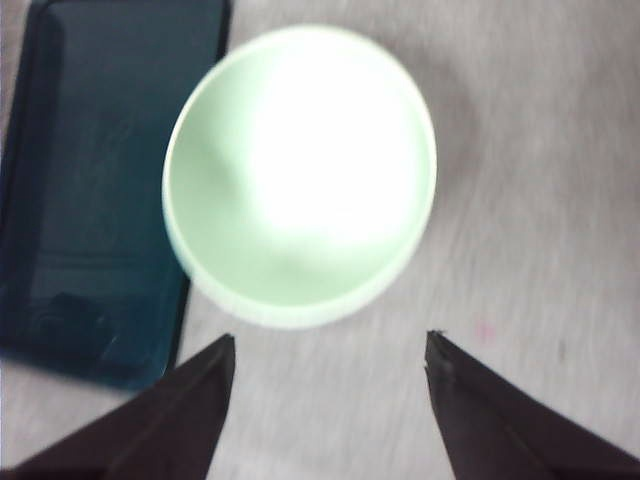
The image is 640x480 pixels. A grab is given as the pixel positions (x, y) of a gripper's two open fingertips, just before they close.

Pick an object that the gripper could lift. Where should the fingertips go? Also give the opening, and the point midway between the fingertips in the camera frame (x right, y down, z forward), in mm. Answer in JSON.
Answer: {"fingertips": [[270, 26], [293, 138]], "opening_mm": 69, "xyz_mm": [-27, -89, 258]}

